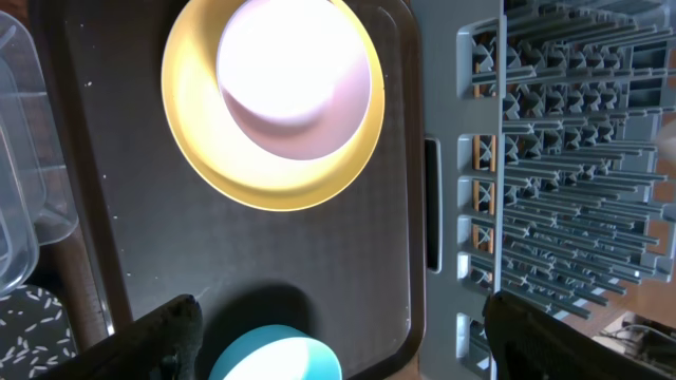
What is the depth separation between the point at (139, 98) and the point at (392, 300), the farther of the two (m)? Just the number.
0.153
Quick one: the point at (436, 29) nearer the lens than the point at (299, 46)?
No
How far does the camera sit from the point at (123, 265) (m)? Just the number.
0.247
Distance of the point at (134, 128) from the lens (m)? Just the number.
0.239
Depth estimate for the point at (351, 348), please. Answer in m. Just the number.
0.371
